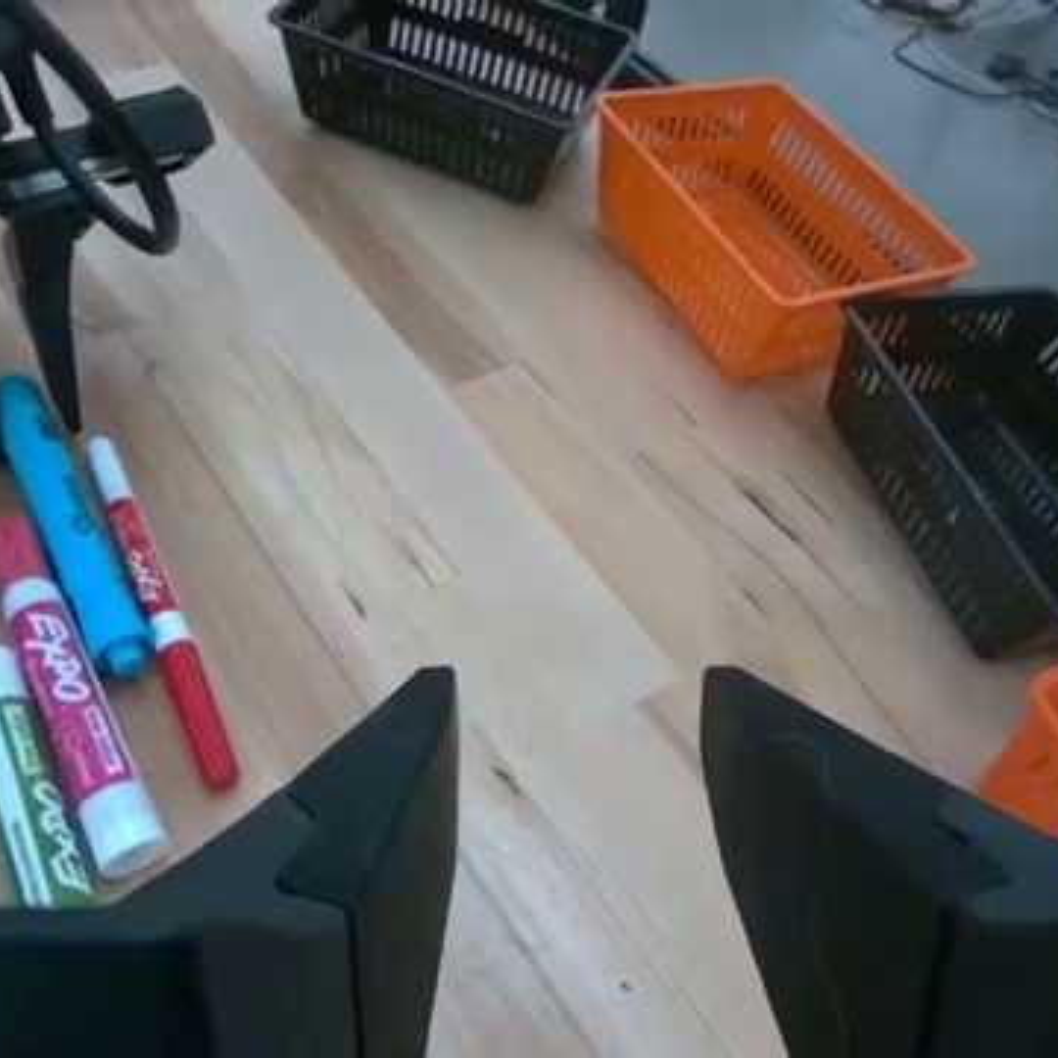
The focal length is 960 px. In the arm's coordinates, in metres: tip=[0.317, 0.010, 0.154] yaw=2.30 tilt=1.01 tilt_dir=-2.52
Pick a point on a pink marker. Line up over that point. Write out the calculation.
Pink marker: at (110, 797)
Spot straight below the gripper: (411, 996)
Offset right in the image ≈ -0.082 m
Offset up in the image ≈ 0.041 m
Image right, in the arm's axes = (cos(yaw), sin(yaw)) = (cos(2.30), sin(2.30)) = (-0.666, 0.746)
Image up, in the arm's axes = (-sin(yaw), cos(yaw)) = (-0.746, -0.666)
Move = offset right · image right + offset up · image up = -0.082 · (-0.666, 0.746) + 0.041 · (-0.746, -0.666) = (0.024, -0.088) m
Goal = tip + move = (0.317, 0.010) + (0.024, -0.088) = (0.341, -0.078) m
Distance to move = √(0.024² + (-0.088)²) = 0.091 m
Lined up to begin with (within 0.02 m)? 0.091 ≥ 0.02, so no
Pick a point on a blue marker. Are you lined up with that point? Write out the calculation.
Blue marker: at (95, 586)
Spot straight below the gripper: (411, 996)
Offset right in the image ≈ -0.102 m
Offset up in the image ≈ 0.108 m
Image right, in the arm's axes = (cos(yaw), sin(yaw)) = (cos(2.30), sin(2.30)) = (-0.666, 0.746)
Image up, in the arm's axes = (-sin(yaw), cos(yaw)) = (-0.746, -0.666)
Move = offset right · image right + offset up · image up = -0.102 · (-0.666, 0.746) + 0.108 · (-0.746, -0.666) = (-0.013, -0.148) m
Goal = tip + move = (0.317, 0.010) + (-0.013, -0.148) = (0.304, -0.138) m
Distance to move = √((-0.013)² + (-0.148)²) = 0.149 m
Lined up (within 0.02 m)? 0.149 ≥ 0.02, so no
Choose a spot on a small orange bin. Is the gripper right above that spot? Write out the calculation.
Small orange bin: at (762, 221)
Spot straight below the gripper: (411, 996)
Offset right in the image ≈ 0.163 m
Offset up in the image ≈ 0.373 m
Image right, in the arm's axes = (cos(yaw), sin(yaw)) = (cos(2.30), sin(2.30)) = (-0.666, 0.746)
Image up, in the arm's axes = (-sin(yaw), cos(yaw)) = (-0.746, -0.666)
Move = offset right · image right + offset up · image up = 0.163 · (-0.666, 0.746) + 0.373 · (-0.746, -0.666) = (-0.387, -0.127) m
Goal = tip + move = (0.317, 0.010) + (-0.387, -0.127) = (-0.070, -0.117) m
Distance to move = √((-0.387)² + (-0.127)²) = 0.407 m
Lined up (within 0.02 m)? 0.407 ≥ 0.02, so no
